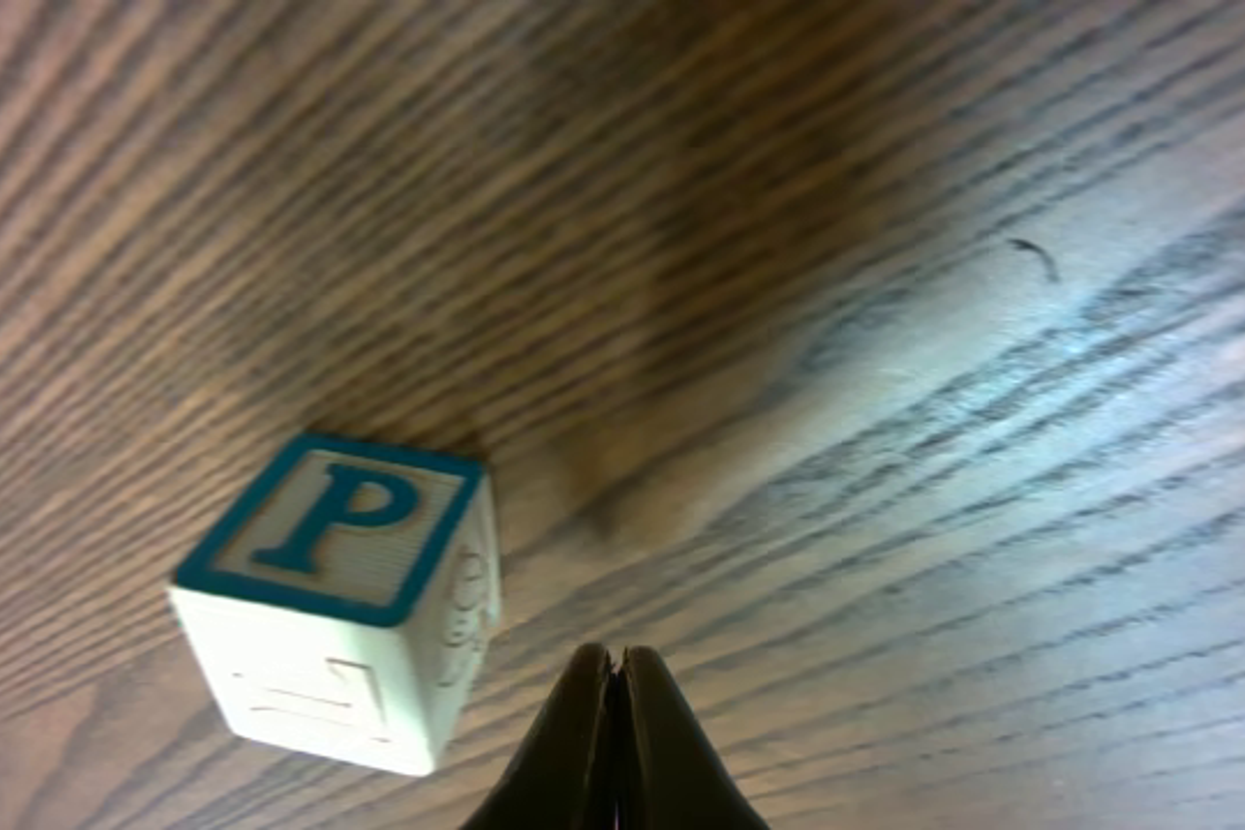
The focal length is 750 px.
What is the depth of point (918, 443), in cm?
8.8
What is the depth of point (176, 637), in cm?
14.9
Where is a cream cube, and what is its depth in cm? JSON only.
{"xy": [335, 584], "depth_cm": 8.7}
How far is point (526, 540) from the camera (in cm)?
11.2
